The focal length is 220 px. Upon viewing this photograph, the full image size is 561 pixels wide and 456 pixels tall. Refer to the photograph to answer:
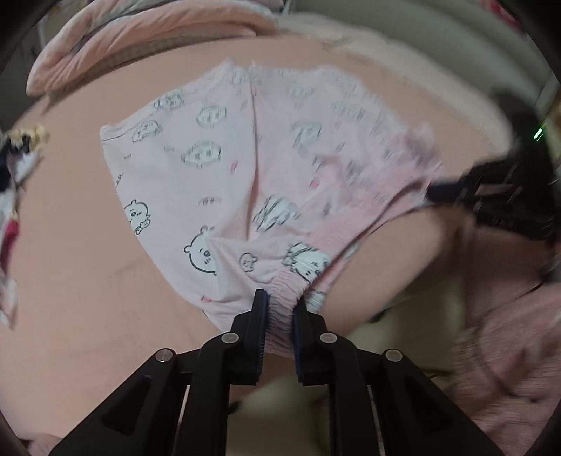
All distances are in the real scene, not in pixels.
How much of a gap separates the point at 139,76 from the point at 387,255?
1.851ft

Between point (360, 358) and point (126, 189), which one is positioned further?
point (126, 189)

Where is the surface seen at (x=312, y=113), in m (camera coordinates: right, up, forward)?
(0.038, 0.137, 0.209)

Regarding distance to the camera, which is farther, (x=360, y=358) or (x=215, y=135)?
(x=215, y=135)

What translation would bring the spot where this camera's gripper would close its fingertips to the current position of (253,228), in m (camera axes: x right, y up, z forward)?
(-0.016, 0.040, 0.009)

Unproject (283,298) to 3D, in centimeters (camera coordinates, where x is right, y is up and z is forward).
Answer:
(0.3, -3.1, 10.4)

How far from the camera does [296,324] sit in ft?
0.274

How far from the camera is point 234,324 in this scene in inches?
3.17

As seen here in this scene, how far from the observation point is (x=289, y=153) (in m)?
0.172

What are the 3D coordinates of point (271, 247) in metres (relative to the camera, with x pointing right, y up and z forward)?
(-0.004, -0.006, 0.125)

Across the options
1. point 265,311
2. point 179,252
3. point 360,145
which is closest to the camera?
point 265,311

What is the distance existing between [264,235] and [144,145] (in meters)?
0.181

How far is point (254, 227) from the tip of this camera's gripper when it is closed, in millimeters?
45

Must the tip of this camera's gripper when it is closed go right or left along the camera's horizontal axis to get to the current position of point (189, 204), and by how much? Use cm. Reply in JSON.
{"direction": "left", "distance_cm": 6.4}

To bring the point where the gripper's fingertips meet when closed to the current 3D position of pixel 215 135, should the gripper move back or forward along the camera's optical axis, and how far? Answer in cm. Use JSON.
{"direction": "forward", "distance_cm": 4.8}

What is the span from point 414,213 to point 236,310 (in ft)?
0.502

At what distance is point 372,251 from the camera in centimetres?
13.5

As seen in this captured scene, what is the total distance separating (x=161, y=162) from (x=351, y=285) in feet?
0.639

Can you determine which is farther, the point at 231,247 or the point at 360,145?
the point at 360,145

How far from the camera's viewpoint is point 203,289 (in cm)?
12.1

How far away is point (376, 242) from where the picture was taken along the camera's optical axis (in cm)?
13.9

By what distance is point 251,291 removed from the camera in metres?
0.113

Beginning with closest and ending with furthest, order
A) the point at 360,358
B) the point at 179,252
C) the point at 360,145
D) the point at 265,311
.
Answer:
the point at 360,358 < the point at 265,311 < the point at 179,252 < the point at 360,145

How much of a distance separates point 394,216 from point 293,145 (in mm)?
104

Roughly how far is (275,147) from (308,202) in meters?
0.064

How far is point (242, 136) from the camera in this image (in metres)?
0.175

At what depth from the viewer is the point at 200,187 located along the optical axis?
0.499 ft
